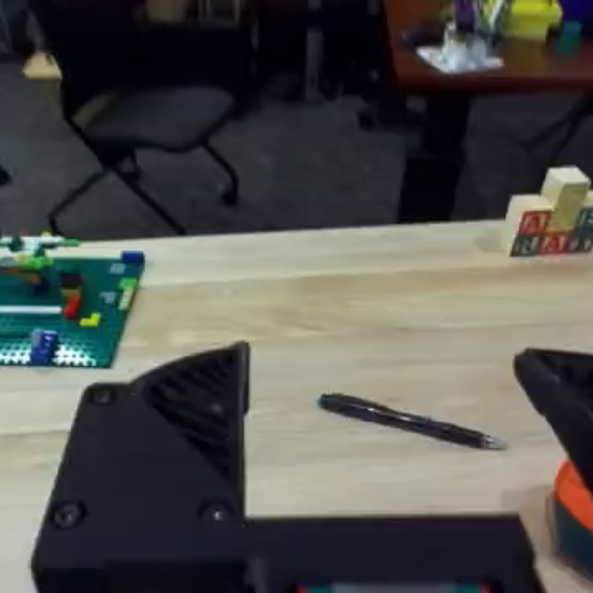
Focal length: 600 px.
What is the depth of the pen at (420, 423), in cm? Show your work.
Actual size: about 14.1 cm
Endpoints: (320, 398), (501, 444)
Size in the image = sqrt((501 - 320)^2 + (444 - 398)^2) = 187 px
Depth = focal length * actual size / size in the image = 600 * 14.1 / 187 = 45.2 cm
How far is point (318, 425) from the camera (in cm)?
47.9
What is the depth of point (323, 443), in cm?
46.5
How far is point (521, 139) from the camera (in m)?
2.81
